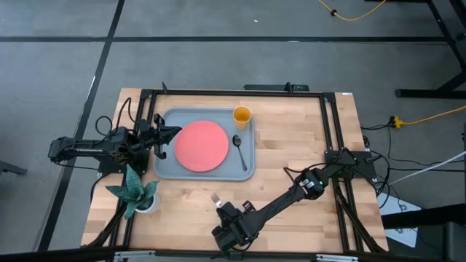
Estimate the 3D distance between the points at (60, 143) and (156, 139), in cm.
39.0
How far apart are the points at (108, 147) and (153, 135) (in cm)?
18.5
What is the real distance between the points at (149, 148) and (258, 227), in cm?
47.1
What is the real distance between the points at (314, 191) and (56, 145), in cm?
95.0
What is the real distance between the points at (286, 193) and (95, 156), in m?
0.739
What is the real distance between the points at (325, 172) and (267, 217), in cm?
26.6
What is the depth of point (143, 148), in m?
0.845
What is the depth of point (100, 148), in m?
0.851
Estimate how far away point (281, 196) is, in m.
0.716
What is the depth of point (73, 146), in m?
0.837
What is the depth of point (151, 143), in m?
0.833
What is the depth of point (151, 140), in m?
0.813
